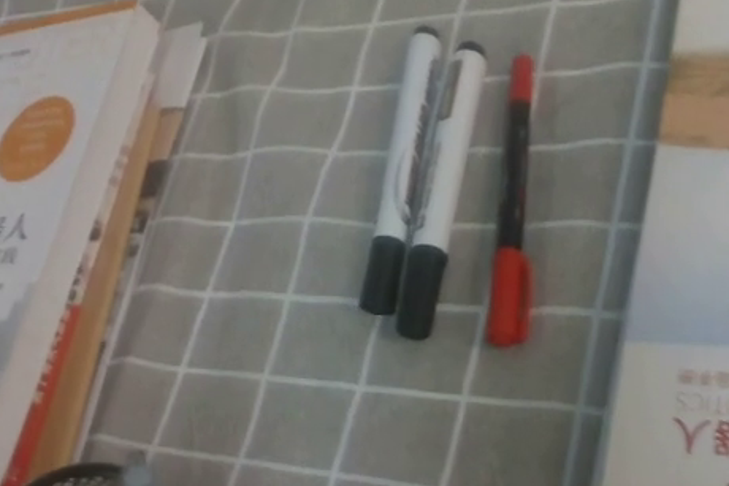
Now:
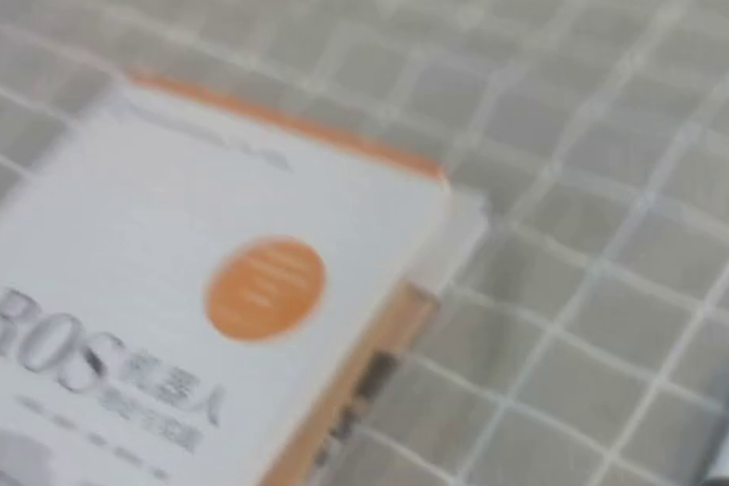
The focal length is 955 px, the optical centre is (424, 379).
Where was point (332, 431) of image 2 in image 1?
[133, 230]
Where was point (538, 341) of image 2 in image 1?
[260, 101]
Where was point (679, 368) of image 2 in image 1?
[365, 73]
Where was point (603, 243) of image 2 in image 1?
[292, 15]
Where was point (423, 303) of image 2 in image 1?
[173, 116]
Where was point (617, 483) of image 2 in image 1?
[339, 168]
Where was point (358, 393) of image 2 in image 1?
[144, 196]
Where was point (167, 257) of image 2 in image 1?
out of view
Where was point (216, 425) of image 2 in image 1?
[25, 238]
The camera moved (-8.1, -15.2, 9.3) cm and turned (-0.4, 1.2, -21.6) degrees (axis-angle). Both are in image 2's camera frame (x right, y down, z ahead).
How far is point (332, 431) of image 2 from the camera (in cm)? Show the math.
In image 1: (133, 230)
Lens distortion: small
With the camera's turn undone = (133, 230) rotated by (0.4, -1.2, 21.6) degrees = (188, 121)
Disparity in y = 121 − 431 = -310 px
Pixels from centre = 121 − 379 = -258 px
Depth = (focal length × move down − pixels from centre × move ahead) / disparity = (955 × (-15.2) − (-258) × 9.3) / (-310) = (-14516 − (-2399.4)) / (-310) = -12116.6 / (-310) = 39.1 cm
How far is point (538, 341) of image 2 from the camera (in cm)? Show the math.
In image 1: (260, 101)
Lens distortion: small
With the camera's turn undone = (260, 101) rotated by (0.4, -1.2, 21.6) degrees = (355, 48)
Disparity in y = 48 − 341 = -293 px
Pixels from centre = 48 − 379 = -331 px
Depth = (focal length × move down − pixels from centre × move ahead) / disparity = (955 × (-15.2) − (-331) × 9.3) / (-293) = (-14516 − (-3078.3)) / (-293) = -11437.7 / (-293) = 39.0 cm
